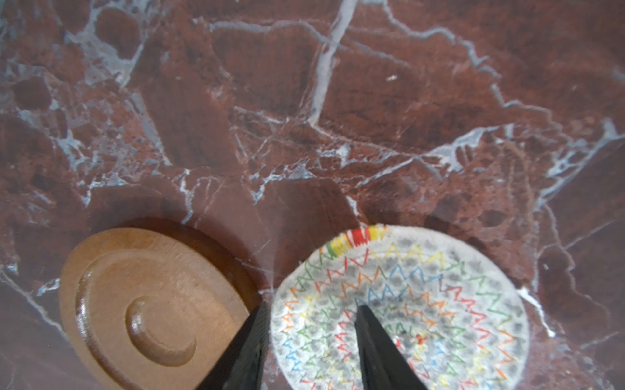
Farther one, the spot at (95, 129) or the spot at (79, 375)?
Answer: The spot at (79, 375)
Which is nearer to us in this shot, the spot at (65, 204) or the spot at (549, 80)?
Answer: The spot at (549, 80)
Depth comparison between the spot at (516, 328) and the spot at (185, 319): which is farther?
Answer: The spot at (185, 319)
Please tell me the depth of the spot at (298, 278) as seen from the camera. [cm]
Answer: 9.5 cm
